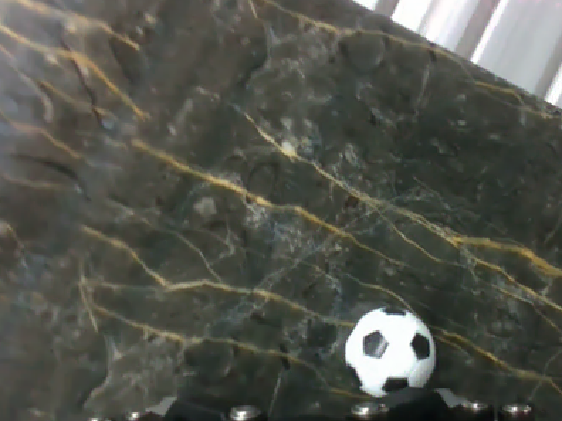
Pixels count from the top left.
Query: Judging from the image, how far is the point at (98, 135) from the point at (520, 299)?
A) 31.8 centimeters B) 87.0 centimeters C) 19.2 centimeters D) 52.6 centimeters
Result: C
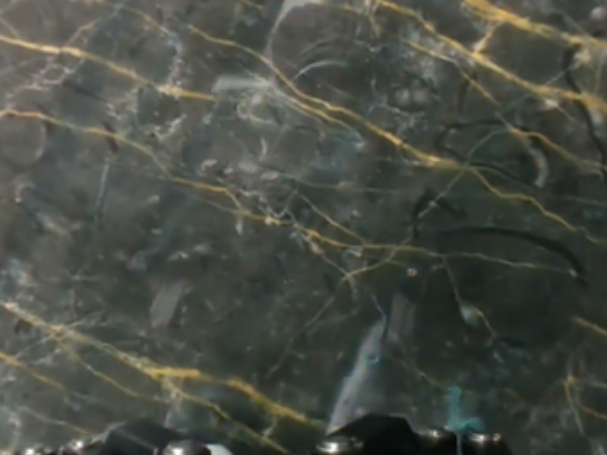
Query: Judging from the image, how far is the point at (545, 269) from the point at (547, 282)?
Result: 0.4 centimeters.
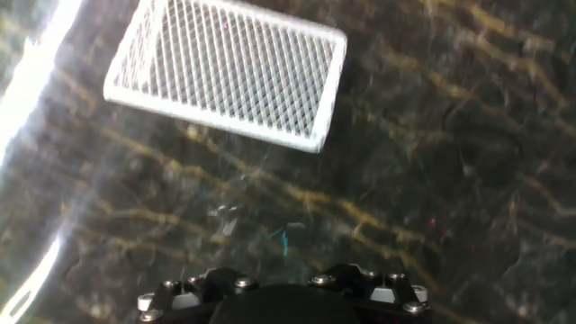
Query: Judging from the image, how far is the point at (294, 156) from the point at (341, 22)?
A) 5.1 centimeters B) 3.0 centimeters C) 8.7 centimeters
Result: C
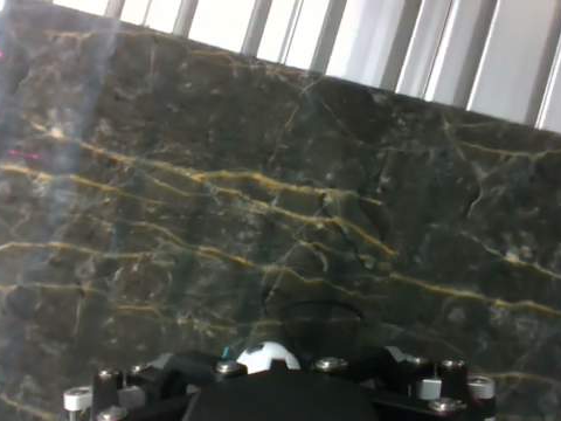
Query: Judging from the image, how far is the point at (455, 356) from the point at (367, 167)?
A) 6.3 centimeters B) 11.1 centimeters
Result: B
